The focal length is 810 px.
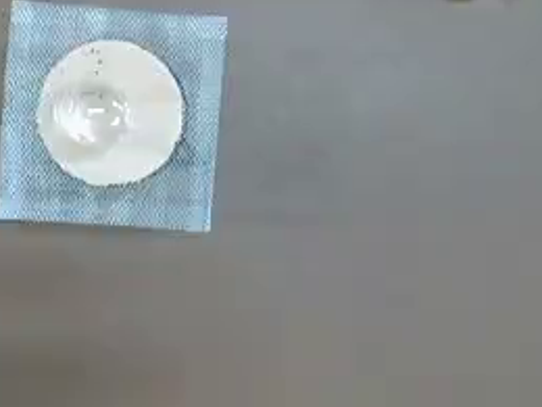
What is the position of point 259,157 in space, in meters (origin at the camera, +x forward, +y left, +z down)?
(0.599, 0.010, -0.034)

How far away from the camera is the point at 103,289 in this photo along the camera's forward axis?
1.931 ft

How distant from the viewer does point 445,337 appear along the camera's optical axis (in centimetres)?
62.7

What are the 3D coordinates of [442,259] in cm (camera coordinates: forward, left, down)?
(62.3, -12.5, 4.2)

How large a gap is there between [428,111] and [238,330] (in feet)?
0.70

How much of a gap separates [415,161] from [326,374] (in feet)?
0.56

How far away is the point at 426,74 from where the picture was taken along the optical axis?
2.008ft

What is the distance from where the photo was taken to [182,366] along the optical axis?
1.971 feet

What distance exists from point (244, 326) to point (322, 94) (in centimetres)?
18.0

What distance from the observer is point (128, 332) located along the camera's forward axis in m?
0.59

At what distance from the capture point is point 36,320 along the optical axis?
58.3 cm

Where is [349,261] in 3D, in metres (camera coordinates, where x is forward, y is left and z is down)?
(0.613, -0.056, 0.043)

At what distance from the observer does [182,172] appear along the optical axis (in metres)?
0.47

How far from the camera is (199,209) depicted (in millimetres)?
471

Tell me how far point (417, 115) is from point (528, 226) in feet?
0.38

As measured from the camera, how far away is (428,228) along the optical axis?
0.62m

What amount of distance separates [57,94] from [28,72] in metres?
0.03
